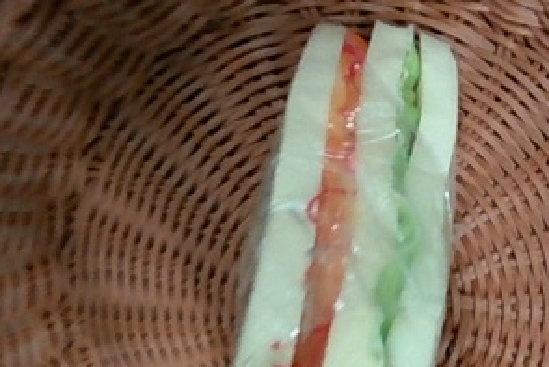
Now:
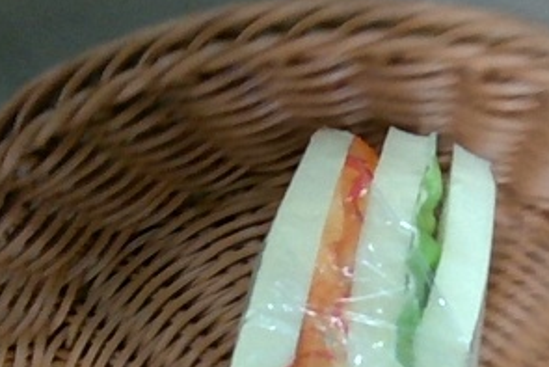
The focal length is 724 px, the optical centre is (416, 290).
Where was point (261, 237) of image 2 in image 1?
[270, 60]
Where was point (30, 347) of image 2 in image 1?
[68, 157]
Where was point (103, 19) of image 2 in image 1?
out of view
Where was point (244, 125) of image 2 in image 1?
out of view
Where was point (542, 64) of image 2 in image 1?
out of view
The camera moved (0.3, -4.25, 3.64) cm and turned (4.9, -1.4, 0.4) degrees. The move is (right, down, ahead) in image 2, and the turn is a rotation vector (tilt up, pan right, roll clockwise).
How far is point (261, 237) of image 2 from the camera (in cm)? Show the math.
Match in image 1: (270, 60)
Lens distortion: small
Corrected for the turn = (270, 60) rotated by (-4.9, 1.4, -0.4) degrees = (290, 128)
Shift in y = 128 - 237 = -109 px
Pixels from centre = 128 - 290 = -162 px
Depth = (focal length * move down - pixels from centre * move ahead) / shift = (724 * (-4.25) - (-162) * 3.64) / (-109) = (-3077 - (-589.68)) / (-109) = -2487.32 / (-109) = 22.8 cm
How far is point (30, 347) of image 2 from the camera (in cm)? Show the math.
Match in image 1: (68, 157)
Lens distortion: small
Corrected for the turn = (68, 157) rotated by (-4.9, 1.4, -0.4) degrees = (93, 224)
Shift in y = 224 - 347 = -123 px
Pixels from centre = 224 - 290 = -66 px
Depth = (focal length * move down - pixels from centre * move ahead) / shift = (724 * (-4.25) - (-66) * 3.64) / (-123) = (-3077 - (-240.24)) / (-123) = -2836.76 / (-123) = 23.1 cm
